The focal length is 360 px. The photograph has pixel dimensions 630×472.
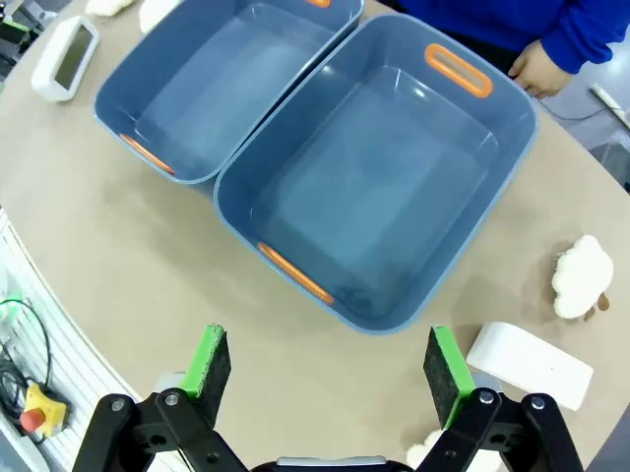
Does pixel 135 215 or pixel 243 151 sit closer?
pixel 243 151

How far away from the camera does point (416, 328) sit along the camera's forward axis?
35.0cm

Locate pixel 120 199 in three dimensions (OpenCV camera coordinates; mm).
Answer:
(-244, -55, 398)

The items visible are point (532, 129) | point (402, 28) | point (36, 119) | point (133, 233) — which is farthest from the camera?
point (36, 119)

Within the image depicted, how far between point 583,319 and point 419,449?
24.4 centimetres

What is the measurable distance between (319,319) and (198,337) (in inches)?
5.27

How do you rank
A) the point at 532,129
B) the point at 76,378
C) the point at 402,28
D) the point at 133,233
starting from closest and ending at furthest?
the point at 532,129 < the point at 402,28 < the point at 133,233 < the point at 76,378

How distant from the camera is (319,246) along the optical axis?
1.203ft

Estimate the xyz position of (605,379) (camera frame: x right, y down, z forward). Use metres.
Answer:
(0.363, 0.171, 0.317)

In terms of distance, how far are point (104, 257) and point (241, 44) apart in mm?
322

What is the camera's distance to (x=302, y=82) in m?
0.30

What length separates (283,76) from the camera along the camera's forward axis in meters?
0.40

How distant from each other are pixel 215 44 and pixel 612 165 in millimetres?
1055

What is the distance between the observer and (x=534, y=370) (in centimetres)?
26.8

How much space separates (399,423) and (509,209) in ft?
0.86

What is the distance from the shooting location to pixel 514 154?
0.976 feet

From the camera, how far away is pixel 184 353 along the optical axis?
1.194 ft

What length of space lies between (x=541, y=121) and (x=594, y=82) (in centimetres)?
147.8

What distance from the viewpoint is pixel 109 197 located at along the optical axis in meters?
0.40

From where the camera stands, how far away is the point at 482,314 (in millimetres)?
347

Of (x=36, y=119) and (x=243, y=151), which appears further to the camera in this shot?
(x=36, y=119)

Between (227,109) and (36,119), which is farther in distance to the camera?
(36,119)

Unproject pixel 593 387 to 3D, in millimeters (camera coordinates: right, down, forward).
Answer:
(340, 178, 317)
